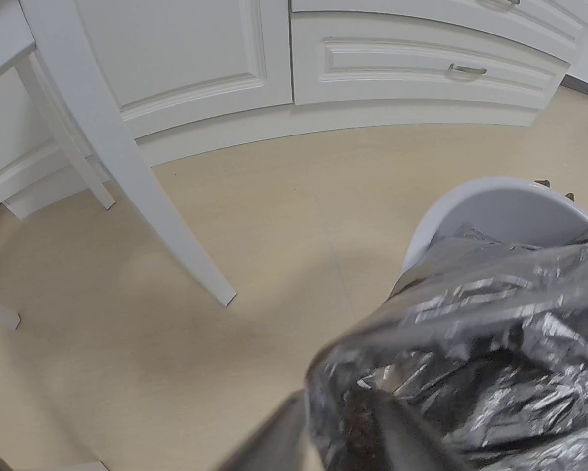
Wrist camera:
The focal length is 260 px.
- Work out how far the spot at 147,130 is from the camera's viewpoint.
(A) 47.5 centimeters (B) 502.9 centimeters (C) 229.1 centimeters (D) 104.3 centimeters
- (A)
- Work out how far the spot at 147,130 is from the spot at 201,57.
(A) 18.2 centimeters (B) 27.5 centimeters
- (A)
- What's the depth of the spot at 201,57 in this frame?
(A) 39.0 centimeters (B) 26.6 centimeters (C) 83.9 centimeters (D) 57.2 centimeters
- (A)
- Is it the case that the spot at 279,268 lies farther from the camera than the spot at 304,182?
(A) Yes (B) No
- (B)
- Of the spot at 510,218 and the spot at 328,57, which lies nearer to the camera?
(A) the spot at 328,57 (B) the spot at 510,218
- (B)
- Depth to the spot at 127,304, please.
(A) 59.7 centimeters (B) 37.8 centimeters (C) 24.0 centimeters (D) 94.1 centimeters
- (B)
